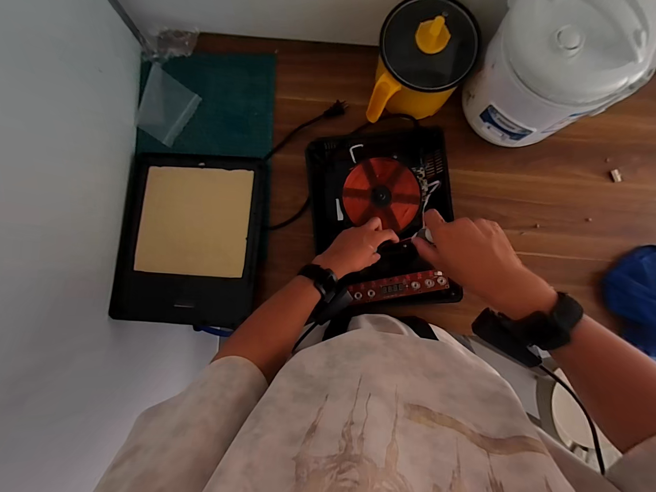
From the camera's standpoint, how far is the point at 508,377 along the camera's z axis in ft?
3.066

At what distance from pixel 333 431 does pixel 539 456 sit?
16.2 centimetres

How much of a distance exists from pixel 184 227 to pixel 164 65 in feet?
1.205

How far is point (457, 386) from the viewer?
0.994ft

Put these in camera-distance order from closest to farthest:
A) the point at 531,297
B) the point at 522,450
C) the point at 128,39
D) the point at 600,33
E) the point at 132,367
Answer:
the point at 522,450 < the point at 531,297 < the point at 600,33 < the point at 128,39 < the point at 132,367

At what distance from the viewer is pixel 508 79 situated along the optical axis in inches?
17.75

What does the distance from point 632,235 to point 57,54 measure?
110.1 centimetres

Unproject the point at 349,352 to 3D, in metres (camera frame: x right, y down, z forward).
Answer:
(0.024, 0.120, 0.318)

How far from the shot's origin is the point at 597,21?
1.257 ft

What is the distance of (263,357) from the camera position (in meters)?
0.329

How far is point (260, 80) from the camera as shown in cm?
61.2

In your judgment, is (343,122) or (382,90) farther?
(343,122)

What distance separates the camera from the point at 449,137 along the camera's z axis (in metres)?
0.645

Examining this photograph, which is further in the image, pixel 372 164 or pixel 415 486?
pixel 372 164

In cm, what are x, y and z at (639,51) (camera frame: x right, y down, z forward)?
(42.6, -26.7, 38.6)

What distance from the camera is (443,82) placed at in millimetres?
568

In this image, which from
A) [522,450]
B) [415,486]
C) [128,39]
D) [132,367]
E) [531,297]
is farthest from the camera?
[132,367]

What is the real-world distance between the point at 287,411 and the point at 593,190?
739 mm

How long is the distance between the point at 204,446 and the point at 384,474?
0.138 meters

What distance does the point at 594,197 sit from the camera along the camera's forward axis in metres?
0.596

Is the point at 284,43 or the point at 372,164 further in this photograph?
the point at 284,43

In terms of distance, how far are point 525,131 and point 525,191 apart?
0.134 meters

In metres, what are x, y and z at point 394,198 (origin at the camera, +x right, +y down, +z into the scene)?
(0.130, -0.093, 0.554)
